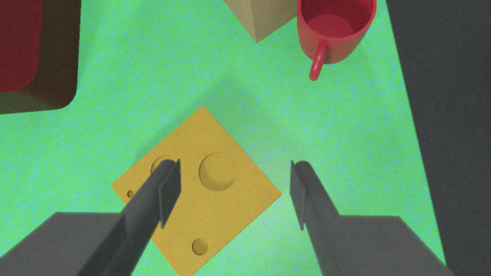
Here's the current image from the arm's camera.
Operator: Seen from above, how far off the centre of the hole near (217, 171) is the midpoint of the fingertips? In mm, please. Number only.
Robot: 44
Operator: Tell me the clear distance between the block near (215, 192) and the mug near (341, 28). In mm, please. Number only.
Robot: 98
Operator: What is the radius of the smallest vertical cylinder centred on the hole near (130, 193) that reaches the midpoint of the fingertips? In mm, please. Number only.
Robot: 130
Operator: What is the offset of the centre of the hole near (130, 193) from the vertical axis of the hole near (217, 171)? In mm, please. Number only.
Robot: 92
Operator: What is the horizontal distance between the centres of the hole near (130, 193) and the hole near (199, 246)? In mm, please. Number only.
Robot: 89
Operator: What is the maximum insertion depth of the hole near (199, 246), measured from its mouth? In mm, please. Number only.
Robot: 7
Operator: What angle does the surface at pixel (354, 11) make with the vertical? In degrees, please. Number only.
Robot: 6
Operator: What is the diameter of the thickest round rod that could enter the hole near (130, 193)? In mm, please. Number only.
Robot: 8
